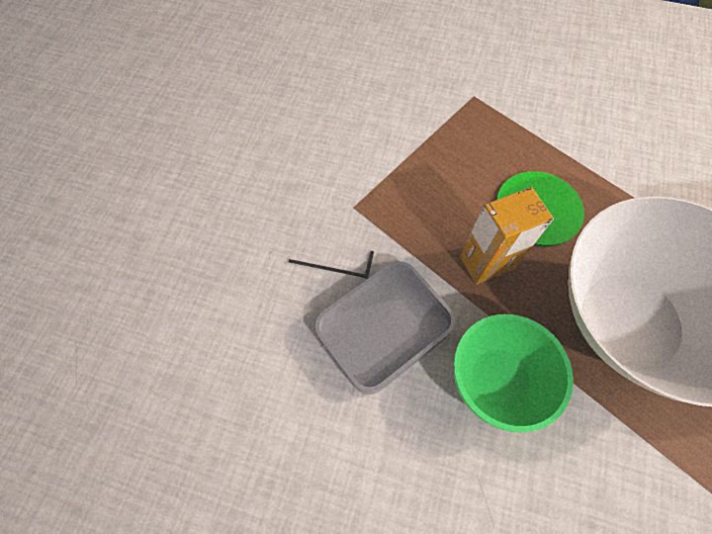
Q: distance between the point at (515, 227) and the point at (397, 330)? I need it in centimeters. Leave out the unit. 14.0
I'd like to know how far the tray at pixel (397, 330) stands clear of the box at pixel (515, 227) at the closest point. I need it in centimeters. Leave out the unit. 4.2
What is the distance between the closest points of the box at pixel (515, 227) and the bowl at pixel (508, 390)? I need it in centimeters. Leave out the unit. 4.3
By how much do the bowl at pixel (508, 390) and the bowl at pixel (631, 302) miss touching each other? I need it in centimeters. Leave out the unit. 1.8
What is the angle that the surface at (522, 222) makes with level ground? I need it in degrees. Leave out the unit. 0
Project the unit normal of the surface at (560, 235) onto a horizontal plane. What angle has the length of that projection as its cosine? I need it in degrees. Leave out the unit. 89
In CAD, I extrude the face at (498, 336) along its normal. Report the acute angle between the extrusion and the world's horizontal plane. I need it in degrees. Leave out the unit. 37
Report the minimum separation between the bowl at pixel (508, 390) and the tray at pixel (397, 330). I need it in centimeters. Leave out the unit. 1.4
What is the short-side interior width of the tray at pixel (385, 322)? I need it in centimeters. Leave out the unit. 7.8
